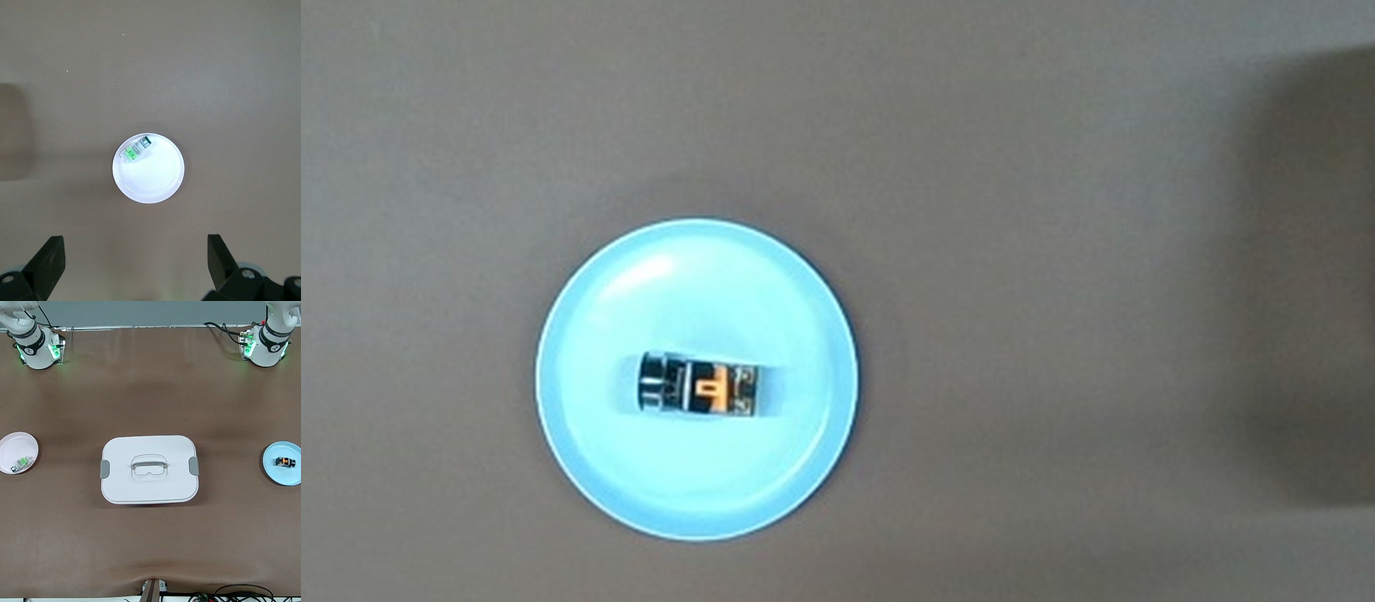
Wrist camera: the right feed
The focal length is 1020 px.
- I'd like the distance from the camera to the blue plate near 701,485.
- 609 mm.
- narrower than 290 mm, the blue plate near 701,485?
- Yes.
